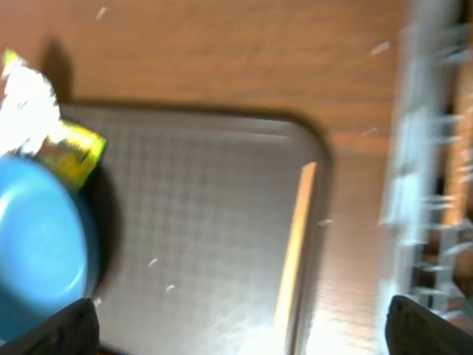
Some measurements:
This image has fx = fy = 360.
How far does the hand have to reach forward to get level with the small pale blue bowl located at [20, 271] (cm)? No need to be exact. Roughly 28 cm.
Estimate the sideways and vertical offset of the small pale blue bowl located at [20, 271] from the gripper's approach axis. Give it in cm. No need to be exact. The gripper should go 26 cm left and 19 cm down.
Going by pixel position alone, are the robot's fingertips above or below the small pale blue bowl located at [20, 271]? In the shot, the robot's fingertips are below the small pale blue bowl located at [20, 271].
